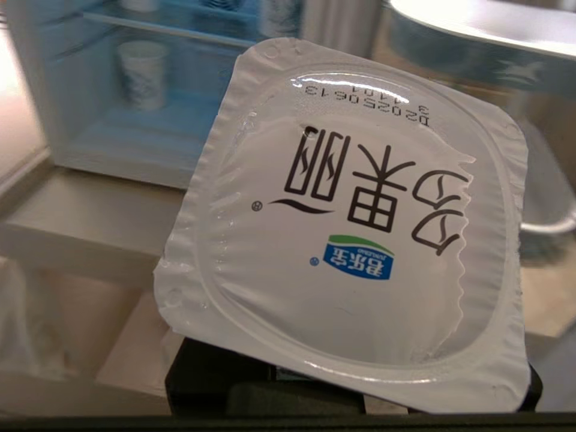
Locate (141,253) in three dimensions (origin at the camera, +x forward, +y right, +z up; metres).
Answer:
(0.495, -0.185, -0.048)

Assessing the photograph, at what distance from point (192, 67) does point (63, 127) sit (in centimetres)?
23.3

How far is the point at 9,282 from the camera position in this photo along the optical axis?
80.7cm

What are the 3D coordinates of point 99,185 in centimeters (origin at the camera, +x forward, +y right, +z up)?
(57.0, -27.5, 4.5)

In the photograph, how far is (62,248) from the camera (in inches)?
20.66

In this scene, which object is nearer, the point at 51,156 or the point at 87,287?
the point at 51,156

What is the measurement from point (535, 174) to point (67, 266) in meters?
0.786

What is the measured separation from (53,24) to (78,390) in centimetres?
78.9

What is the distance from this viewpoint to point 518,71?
48.5 cm

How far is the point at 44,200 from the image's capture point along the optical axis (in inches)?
21.19

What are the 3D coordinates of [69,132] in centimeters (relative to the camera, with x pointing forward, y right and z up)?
(54.8, -30.6, 11.7)

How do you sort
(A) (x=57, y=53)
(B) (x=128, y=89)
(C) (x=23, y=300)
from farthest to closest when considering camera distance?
(C) (x=23, y=300)
(B) (x=128, y=89)
(A) (x=57, y=53)

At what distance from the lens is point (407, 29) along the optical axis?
51.6cm

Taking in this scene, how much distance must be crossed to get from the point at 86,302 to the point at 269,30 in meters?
0.603

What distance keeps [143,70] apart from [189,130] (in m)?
0.110

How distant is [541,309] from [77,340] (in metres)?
0.794

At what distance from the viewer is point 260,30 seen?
53.7 cm

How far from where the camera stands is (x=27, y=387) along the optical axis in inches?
36.88

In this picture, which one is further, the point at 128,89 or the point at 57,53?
the point at 128,89

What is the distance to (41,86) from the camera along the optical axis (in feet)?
1.596

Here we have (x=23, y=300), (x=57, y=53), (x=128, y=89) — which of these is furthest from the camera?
(x=23, y=300)

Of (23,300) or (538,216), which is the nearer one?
(538,216)

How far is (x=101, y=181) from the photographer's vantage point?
57.7cm
